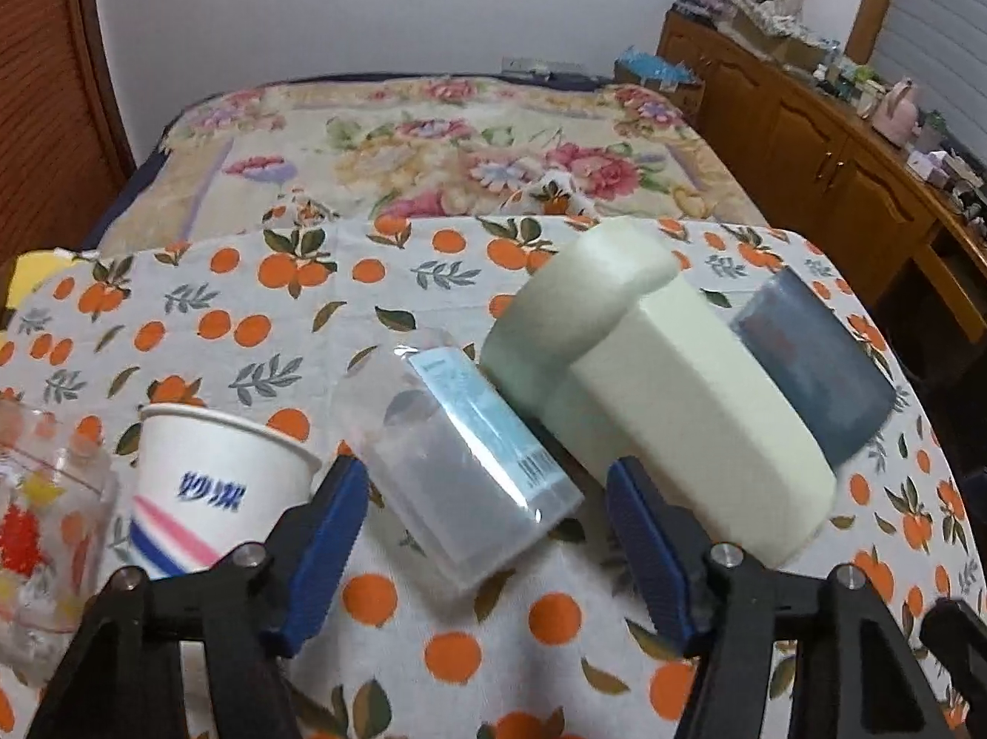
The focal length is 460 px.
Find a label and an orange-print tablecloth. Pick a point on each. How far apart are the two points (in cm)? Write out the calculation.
Label: at (493, 420), depth ≈ 14.2 cm
Orange-print tablecloth: at (464, 655), depth ≈ 13.8 cm
Offset across the image ≈ 9.0 cm
Depth offset = 14.2 − 13.8 = 0.4 cm
Straight-line distance = √(offset across the image² + depth offset²) = √(9.0² + 0.4²) = 9.0 cm
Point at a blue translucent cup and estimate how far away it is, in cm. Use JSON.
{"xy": [816, 366], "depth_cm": 18.0}
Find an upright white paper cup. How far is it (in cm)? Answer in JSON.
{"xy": [212, 499], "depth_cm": 10.5}
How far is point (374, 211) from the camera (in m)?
0.691
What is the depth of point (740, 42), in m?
1.269
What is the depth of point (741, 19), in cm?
120.4
